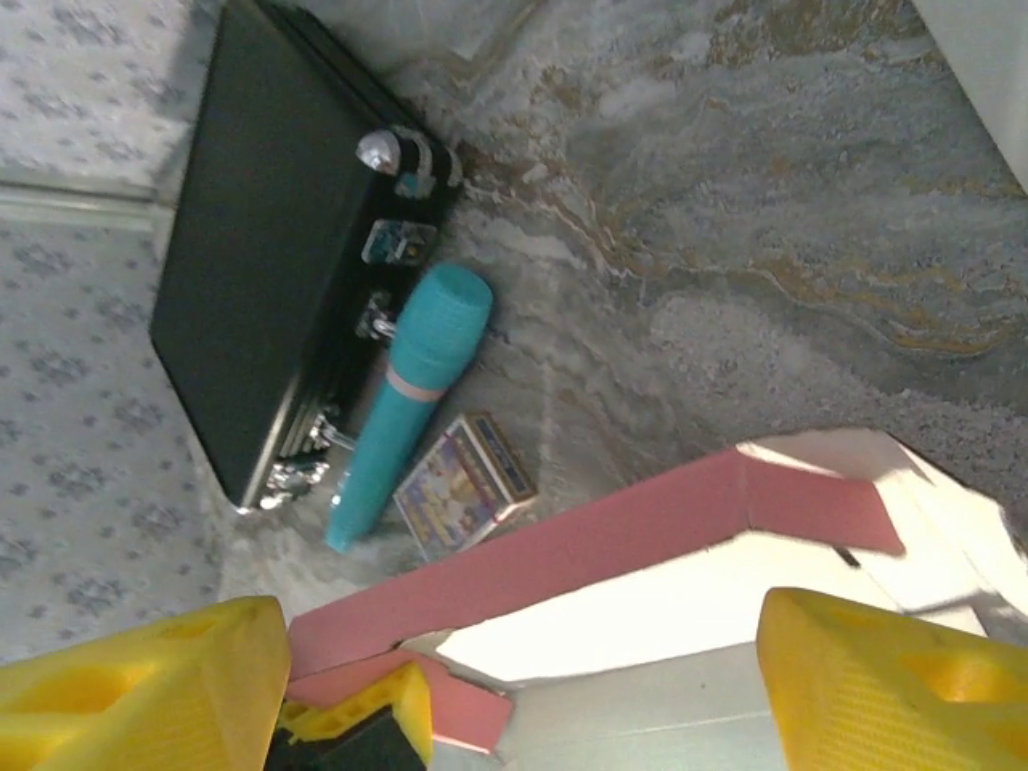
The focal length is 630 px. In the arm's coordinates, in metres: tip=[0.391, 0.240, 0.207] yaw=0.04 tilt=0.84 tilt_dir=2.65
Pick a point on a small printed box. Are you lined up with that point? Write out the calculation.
Small printed box: at (465, 481)
Spot straight below the gripper: (726, 528)
Error right in the image ≈ -0.198 m
Error up in the image ≈ -0.029 m (measured in the arm's xy plane; from this camera angle, the point appears above the landing spot)
Image right, in the arm's axes = (cos(yaw), sin(yaw)) = (cos(0.04), sin(0.04)) = (0.999, 0.040)
Image up, in the arm's axes = (-sin(yaw), cos(yaw)) = (-0.040, 0.999)
Move = error right × image right + error up × image up = -0.198 × (0.999, 0.040) + (-0.029) × (-0.040, 0.999) = (-0.197, -0.037) m
Target = tip + move = (0.391, 0.240) + (-0.197, -0.037) = (0.194, 0.203) m
Length of the move = √((-0.197)² + (-0.037)²) = 0.200 m
Lined up (within 0.02 m)? 0.200 ≥ 0.02, so no
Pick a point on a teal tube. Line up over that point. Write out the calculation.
Teal tube: at (410, 402)
Spot straight below the gripper: (726, 528)
Error right in the image ≈ -0.225 m
Error up in the image ≈ 0.015 m
Image right, in the arm's axes = (cos(yaw), sin(yaw)) = (cos(0.04), sin(0.04)) = (0.999, 0.040)
Image up, in the arm's axes = (-sin(yaw), cos(yaw)) = (-0.040, 0.999)
Move = error right × image right + error up × image up = -0.225 × (0.999, 0.040) + 0.015 × (-0.040, 0.999) = (-0.225, 0.006) m
Target = tip + move = (0.391, 0.240) + (-0.225, 0.006) = (0.166, 0.246) m
Length of the move = √((-0.225)² + 0.006²) = 0.225 m
Lined up before the move (within 0.02 m)? 0.225 ≥ 0.02, so no
